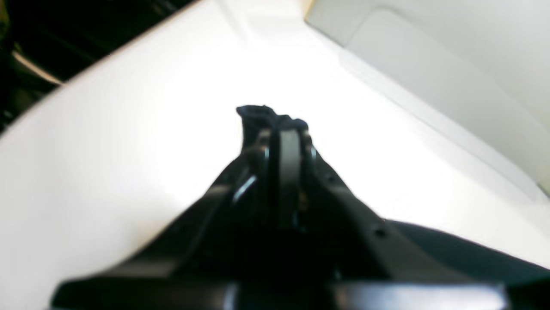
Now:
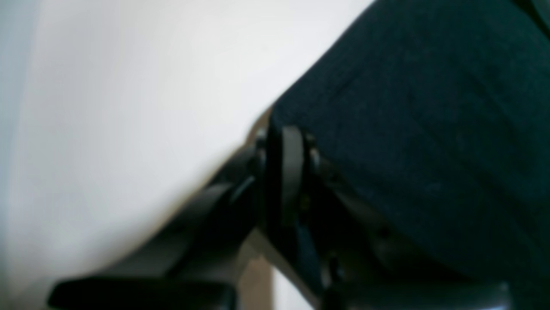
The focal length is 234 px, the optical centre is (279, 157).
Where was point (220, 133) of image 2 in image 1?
out of view
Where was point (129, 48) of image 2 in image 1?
out of view
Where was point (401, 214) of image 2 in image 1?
out of view
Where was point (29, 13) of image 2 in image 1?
out of view
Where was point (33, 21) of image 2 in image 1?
out of view
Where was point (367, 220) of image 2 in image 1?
on the gripper
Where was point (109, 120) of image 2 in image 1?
out of view
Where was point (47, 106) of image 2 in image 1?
out of view
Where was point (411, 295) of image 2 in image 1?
on the gripper
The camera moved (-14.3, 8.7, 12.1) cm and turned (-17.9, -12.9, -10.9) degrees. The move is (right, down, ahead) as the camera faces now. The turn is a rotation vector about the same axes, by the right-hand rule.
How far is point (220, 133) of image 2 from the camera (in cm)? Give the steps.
Same point in image 1: out of view, so can't triangulate
Depth by eye ≈ 12.2 cm
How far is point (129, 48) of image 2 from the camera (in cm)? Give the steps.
Same point in image 1: out of view, so can't triangulate
Depth by eye ≈ 11.6 cm
